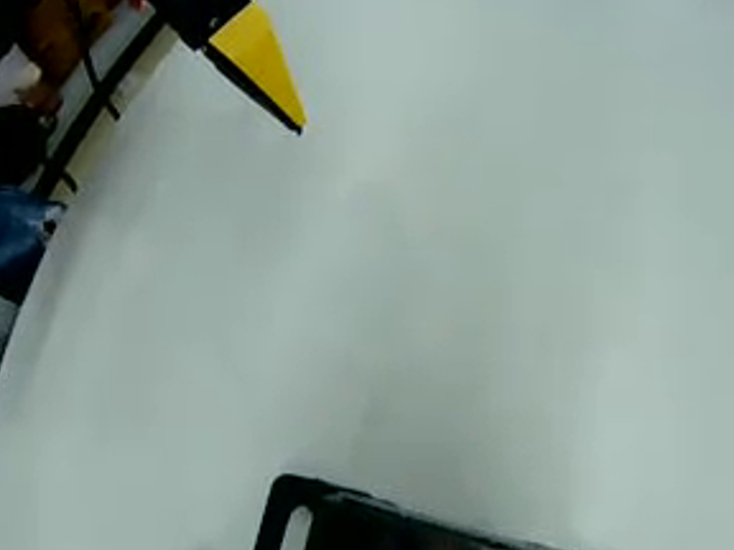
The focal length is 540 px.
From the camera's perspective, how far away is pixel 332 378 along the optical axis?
0.675ft

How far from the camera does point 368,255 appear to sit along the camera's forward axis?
0.739ft

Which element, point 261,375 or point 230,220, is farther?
point 230,220

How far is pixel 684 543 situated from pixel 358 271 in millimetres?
168

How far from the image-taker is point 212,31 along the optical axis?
0.166m

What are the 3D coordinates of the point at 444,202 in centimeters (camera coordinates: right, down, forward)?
(3.2, -3.2, 23.0)

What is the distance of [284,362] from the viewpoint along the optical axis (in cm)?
21.2

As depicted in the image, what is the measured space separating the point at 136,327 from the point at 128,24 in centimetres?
157.9

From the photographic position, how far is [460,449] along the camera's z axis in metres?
0.185

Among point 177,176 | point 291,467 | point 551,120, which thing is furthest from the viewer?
point 177,176

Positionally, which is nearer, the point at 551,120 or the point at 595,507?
the point at 595,507

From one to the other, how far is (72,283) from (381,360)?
0.173 meters

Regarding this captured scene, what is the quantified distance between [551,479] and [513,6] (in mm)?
261

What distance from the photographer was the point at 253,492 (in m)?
0.193

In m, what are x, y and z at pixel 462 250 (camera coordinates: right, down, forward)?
(0.038, -0.010, 0.219)

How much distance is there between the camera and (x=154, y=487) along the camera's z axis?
0.661 ft

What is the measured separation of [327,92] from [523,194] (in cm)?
11.6

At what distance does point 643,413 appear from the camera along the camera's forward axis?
6.99 inches

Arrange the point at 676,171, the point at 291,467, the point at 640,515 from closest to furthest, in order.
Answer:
the point at 640,515 → the point at 291,467 → the point at 676,171

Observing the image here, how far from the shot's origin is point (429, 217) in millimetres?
228

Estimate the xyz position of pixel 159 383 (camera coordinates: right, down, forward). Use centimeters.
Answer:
(-9.2, 4.2, 22.0)

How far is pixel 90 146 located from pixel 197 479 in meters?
1.389

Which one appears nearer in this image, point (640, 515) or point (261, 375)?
point (640, 515)
